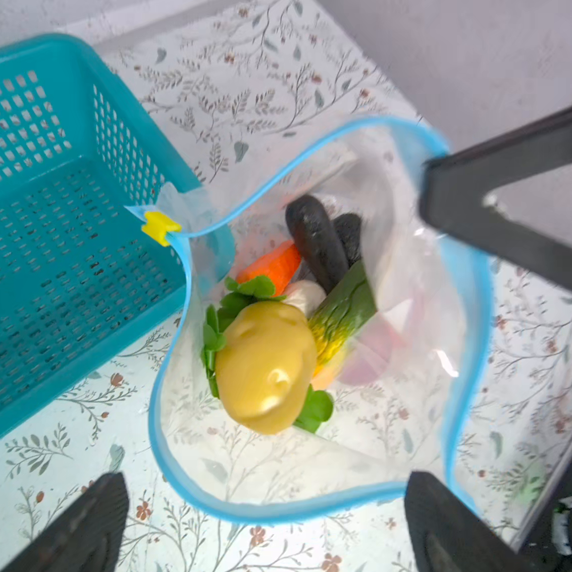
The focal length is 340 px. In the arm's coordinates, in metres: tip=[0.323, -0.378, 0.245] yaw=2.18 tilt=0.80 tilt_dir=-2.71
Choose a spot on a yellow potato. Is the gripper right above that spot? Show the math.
Yellow potato: at (264, 363)
Going straight down, the gripper lands at: (218, 438)
Gap right in the image ≈ 0.019 m
Gap up in the image ≈ 0.048 m
Image right, in the arm's axes = (cos(yaw), sin(yaw)) = (cos(2.18), sin(2.18)) = (-0.572, 0.820)
Image up, in the arm's axes = (-sin(yaw), cos(yaw)) = (-0.820, -0.572)
Move = gap right × image right + gap up × image up = 0.019 × (-0.572, 0.820) + 0.048 × (-0.820, -0.572) = (-0.050, -0.012) m
Goal = tip + move = (0.323, -0.378) + (-0.050, -0.012) = (0.273, -0.390) m
Length of the move = √((-0.050)² + (-0.012)²) = 0.051 m
Lined up (within 0.02 m)? 0.051 ≥ 0.02, so no
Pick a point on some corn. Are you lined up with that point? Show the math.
Corn: at (341, 316)
Going straight down, the gripper lands at: (218, 438)
Gap right in the image ≈ 0.088 m
Gap up in the image ≈ 0.089 m
Image right, in the arm's axes = (cos(yaw), sin(yaw)) = (cos(2.18), sin(2.18)) = (-0.572, 0.820)
Image up, in the arm's axes = (-sin(yaw), cos(yaw)) = (-0.820, -0.572)
Move = gap right × image right + gap up × image up = 0.088 × (-0.572, 0.820) + 0.089 × (-0.820, -0.572) = (-0.123, 0.021) m
Goal = tip + move = (0.323, -0.378) + (-0.123, 0.021) = (0.200, -0.357) m
Length of the move = √((-0.123)² + 0.021²) = 0.125 m
Lined up (within 0.02 m)? 0.125 ≥ 0.02, so no
